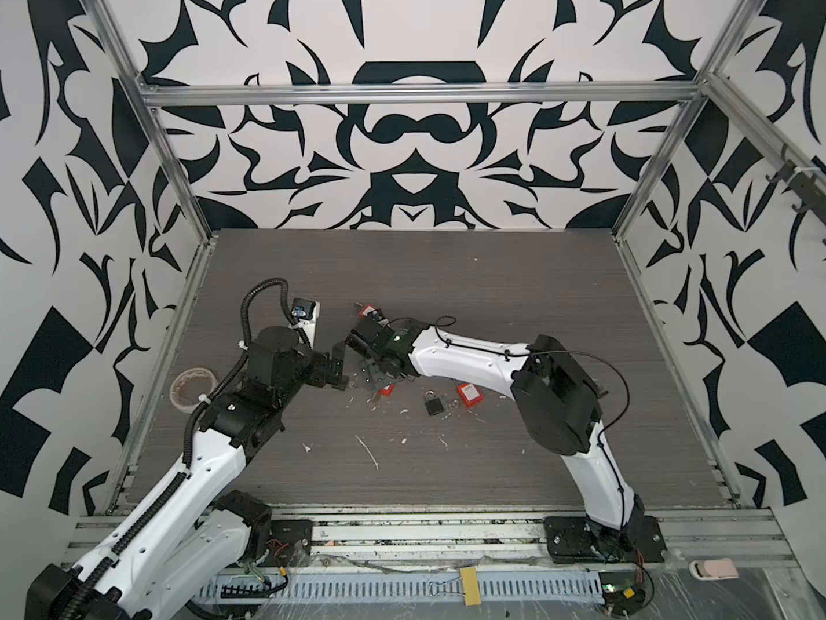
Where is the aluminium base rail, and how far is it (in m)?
(523, 554), 0.743 m
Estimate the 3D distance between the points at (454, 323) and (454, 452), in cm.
26.6
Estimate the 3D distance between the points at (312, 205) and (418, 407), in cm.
62.8
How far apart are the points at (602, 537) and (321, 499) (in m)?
0.468
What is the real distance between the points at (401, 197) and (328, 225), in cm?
23.2
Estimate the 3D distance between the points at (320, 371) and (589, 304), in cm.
74.2
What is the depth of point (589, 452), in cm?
55.7
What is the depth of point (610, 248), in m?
1.242
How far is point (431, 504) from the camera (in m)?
0.802
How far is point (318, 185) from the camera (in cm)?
116.9
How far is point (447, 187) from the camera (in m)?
1.183
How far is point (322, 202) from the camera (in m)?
1.211
